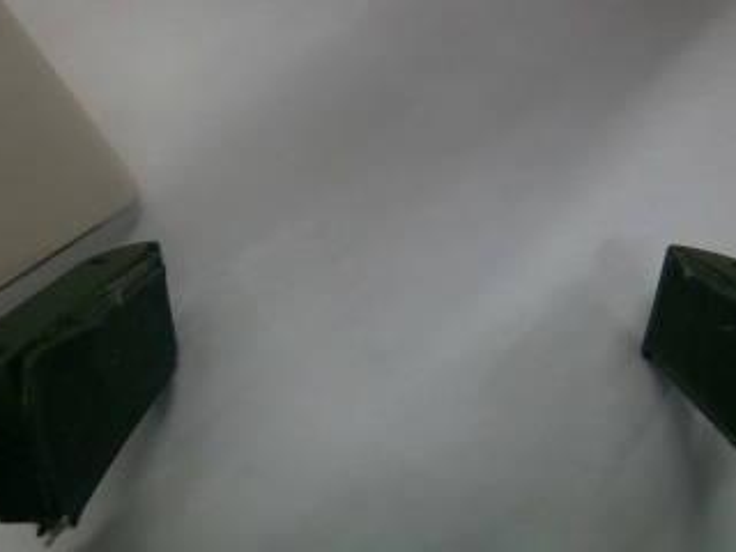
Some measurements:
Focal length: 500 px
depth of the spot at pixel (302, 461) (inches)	3.5
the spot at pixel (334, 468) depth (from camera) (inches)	3.5
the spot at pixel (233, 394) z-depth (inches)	3.7
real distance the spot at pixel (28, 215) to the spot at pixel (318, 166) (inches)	2.5
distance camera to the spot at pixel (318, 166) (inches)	4.5
